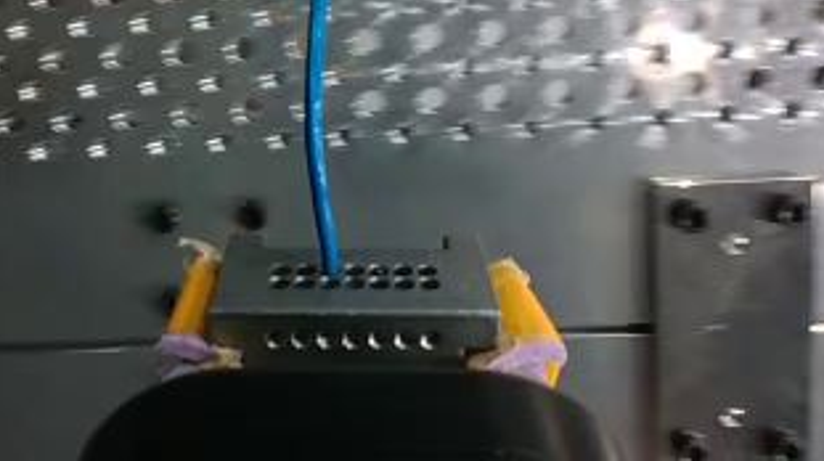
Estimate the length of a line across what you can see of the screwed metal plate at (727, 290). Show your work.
True span ~ 4.9 cm
Edges: (650, 319), (812, 319)
Apparent span = 812 - 650 = 162 px
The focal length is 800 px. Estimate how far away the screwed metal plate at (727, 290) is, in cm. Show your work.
Depth = focal length * true span / apparent span = 800 * 4.9 / 162 = 24.2 cm
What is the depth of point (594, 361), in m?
0.268
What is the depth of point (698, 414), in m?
0.265
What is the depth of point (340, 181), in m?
0.262
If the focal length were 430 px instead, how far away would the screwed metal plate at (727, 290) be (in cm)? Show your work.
Depth = focal length * true span / apparent span = 430 * 4.9 / 162 = 13.0 cm
